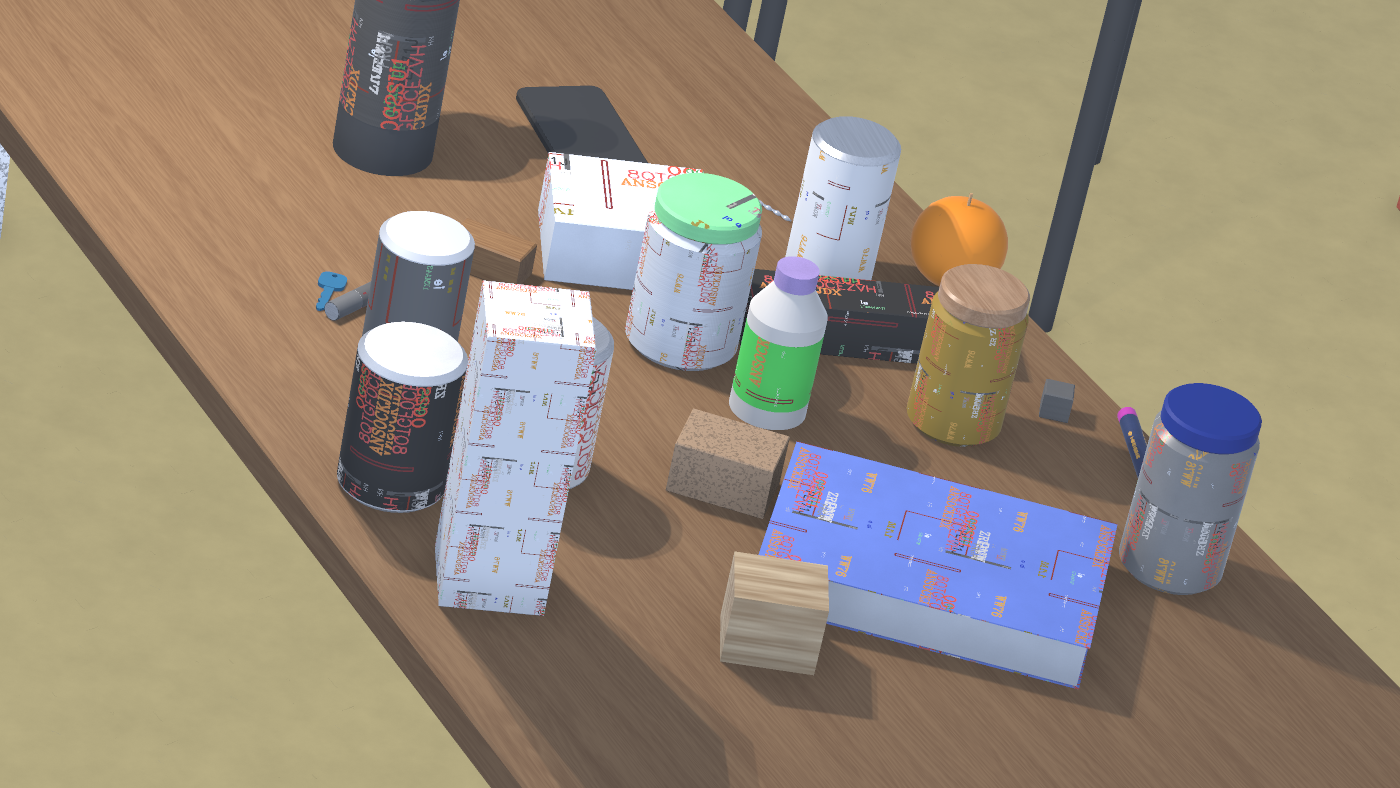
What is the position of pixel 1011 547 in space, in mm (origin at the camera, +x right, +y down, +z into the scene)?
(211, 104, 3275)

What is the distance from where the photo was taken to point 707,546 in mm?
3274

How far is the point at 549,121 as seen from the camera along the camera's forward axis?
370.0 cm

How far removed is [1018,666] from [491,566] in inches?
14.17

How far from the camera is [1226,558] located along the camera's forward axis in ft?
10.918

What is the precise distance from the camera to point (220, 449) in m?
4.612

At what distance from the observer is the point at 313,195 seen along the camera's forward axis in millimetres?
3563

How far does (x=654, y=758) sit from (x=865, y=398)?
0.483m

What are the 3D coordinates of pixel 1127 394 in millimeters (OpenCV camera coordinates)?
(441, 1, 4988)

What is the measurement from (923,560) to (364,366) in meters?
0.397

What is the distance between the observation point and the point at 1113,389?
499.1cm

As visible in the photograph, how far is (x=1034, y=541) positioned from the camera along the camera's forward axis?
3286 mm

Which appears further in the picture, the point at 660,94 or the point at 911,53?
the point at 911,53

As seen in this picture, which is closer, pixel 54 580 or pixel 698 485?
pixel 698 485

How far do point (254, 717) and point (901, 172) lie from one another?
1300 millimetres

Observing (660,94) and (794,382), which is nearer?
(794,382)

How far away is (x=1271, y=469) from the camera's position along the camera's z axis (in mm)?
4916
